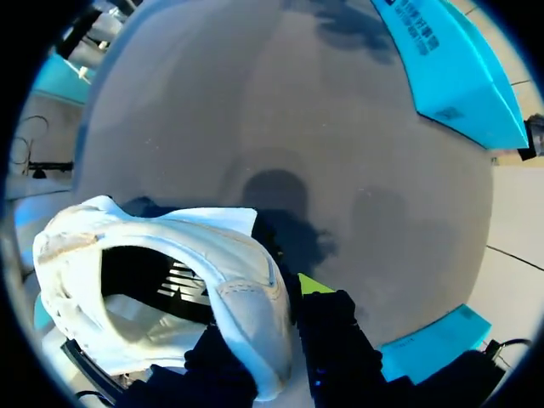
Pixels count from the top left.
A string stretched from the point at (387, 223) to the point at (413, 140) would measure 12.1 cm.
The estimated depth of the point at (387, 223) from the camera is 19.6 cm.
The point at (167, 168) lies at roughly 17.7 cm from the camera.
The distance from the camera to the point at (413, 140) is 18.2 cm.
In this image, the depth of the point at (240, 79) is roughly 16.5 cm.
